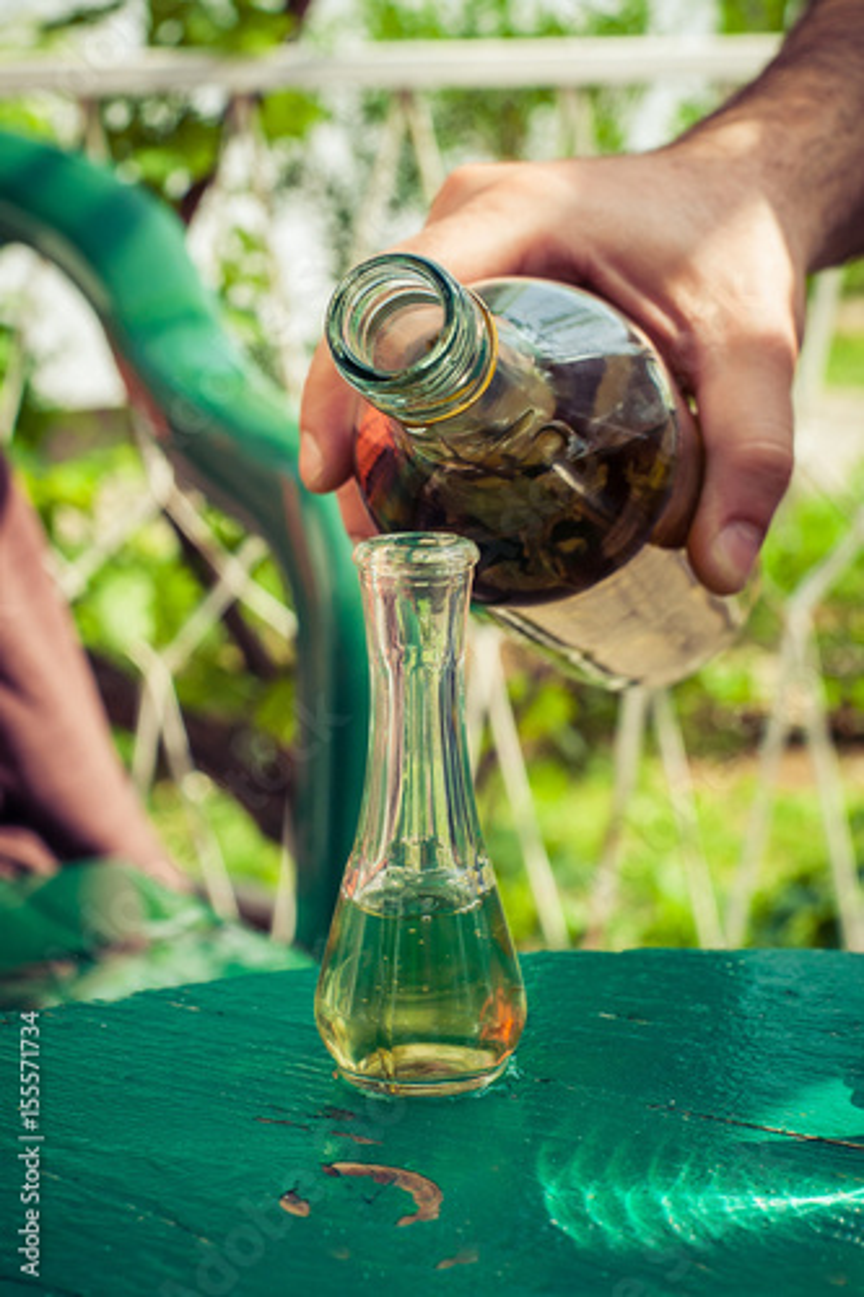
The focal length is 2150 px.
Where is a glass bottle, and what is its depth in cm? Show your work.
Pixel: (419, 852)
Edge pixels: (413, 535), (424, 1090)
Size in pixels = sqrt((424 - 413)^2 + (1090 - 535)^2) = 555 px
Physical size: about 12.0 cm
Depth = focal length * physical size / size in pixels = 2150 * 12.0 / 555 = 46.5 cm
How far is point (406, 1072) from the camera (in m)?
0.460
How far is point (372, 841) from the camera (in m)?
0.475
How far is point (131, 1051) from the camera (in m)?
0.488
